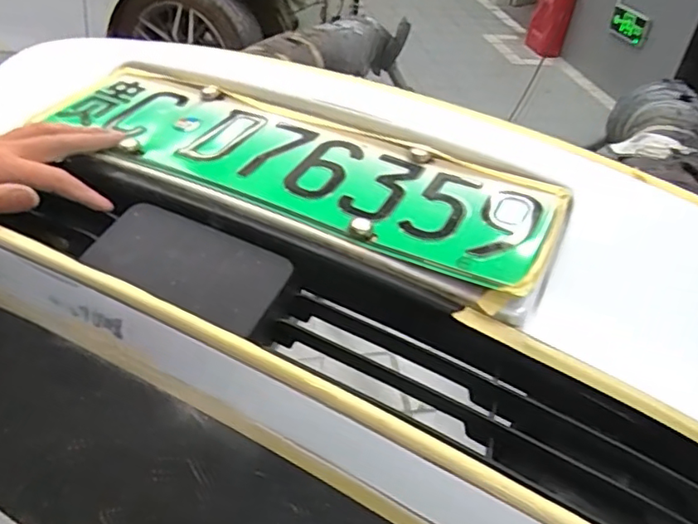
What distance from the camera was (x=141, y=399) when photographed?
0.40m

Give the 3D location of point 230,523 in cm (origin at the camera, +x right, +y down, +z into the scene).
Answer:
(-8.4, 18.5, 40.1)

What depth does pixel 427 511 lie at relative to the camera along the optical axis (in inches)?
12.61

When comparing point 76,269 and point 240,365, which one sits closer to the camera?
point 240,365

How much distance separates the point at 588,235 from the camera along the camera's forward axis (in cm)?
47.9

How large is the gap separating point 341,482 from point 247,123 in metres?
0.34

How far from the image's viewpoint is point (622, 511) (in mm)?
356

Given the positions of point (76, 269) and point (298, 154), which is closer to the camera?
point (76, 269)

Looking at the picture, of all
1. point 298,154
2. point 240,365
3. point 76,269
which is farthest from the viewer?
point 298,154

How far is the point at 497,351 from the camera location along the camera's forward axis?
15.15 inches

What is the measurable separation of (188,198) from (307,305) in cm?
13.6

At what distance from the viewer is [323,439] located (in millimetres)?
333

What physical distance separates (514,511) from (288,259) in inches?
8.99

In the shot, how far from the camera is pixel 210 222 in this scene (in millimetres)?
451

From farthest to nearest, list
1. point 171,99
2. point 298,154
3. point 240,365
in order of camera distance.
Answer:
point 171,99 > point 298,154 > point 240,365

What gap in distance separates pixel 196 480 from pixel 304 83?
1.244 ft

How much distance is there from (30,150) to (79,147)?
3.9cm

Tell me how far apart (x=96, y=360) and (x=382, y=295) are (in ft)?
0.68

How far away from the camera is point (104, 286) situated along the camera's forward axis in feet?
1.24

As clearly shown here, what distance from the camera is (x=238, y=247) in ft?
1.44

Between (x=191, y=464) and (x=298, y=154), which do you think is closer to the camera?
(x=191, y=464)

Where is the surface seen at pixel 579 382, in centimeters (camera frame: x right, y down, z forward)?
(15.1, 7.9, 37.2)

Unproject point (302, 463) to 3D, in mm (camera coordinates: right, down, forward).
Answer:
(-28, 124, 347)
